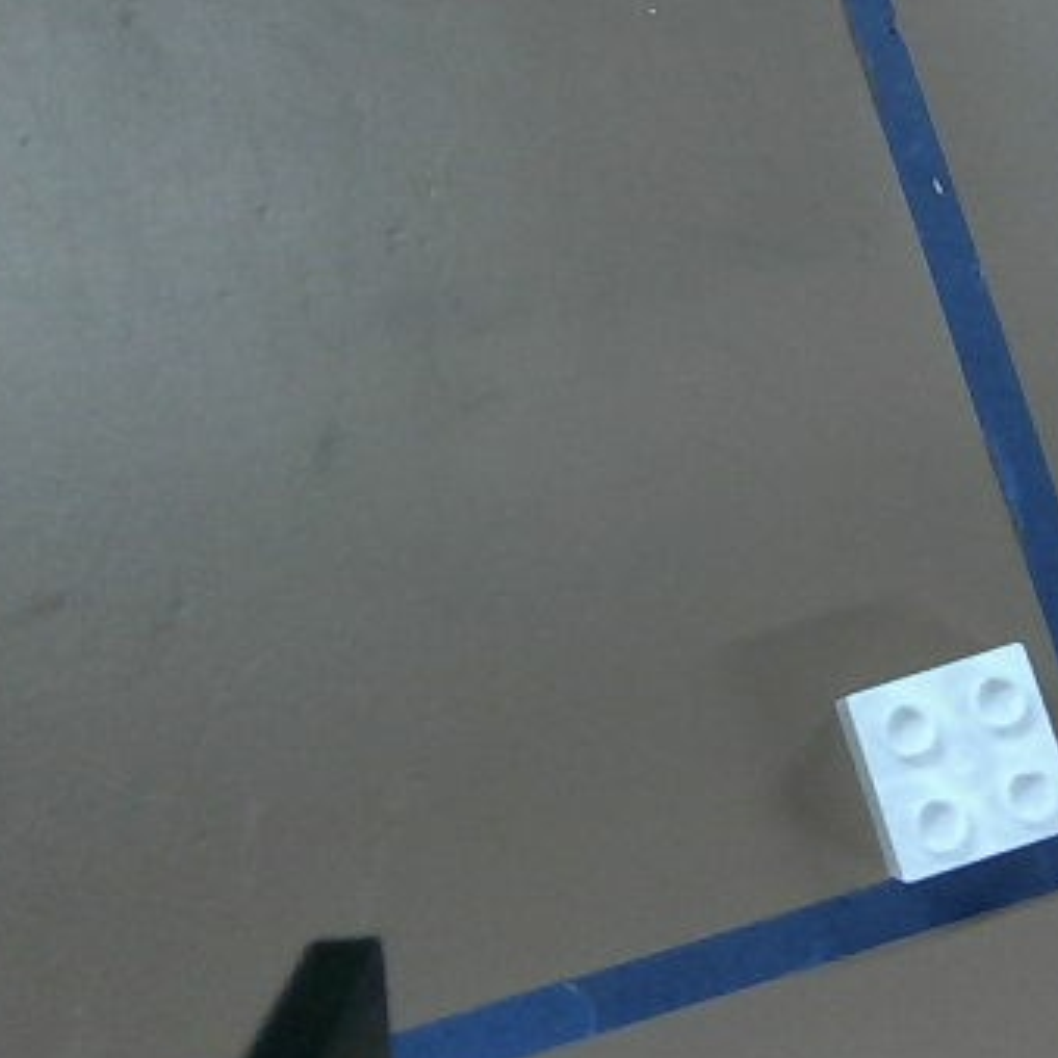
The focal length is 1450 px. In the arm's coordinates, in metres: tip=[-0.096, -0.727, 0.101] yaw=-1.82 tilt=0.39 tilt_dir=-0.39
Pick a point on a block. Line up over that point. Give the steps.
Block: pixel (959, 756)
Where the gripper would land: (752, 927)
Gap right in the picture: about 0.034 m
Gap up in the picture: about 0.027 m
Picture right, in the arm's axes = (cos(yaw), sin(yaw)) = (cos(-1.82), sin(-1.82)) = (-0.247, -0.969)
Picture up, in the arm's axes = (-sin(yaw), cos(yaw)) = (0.969, -0.247)
Move = gap right * picture right + gap up * picture up = 0.034 * (-0.247, -0.969) + 0.027 * (0.969, -0.247) = (0.018, -0.040) m
Target = tip + move = (-0.096, -0.727) + (0.018, -0.040) = (-0.078, -0.767) m
Length of the move = sqrt(0.018^2 + (-0.040)^2) = 0.044 m
Lined up already (within 0.02 m)? 0.044 >= 0.02, so no
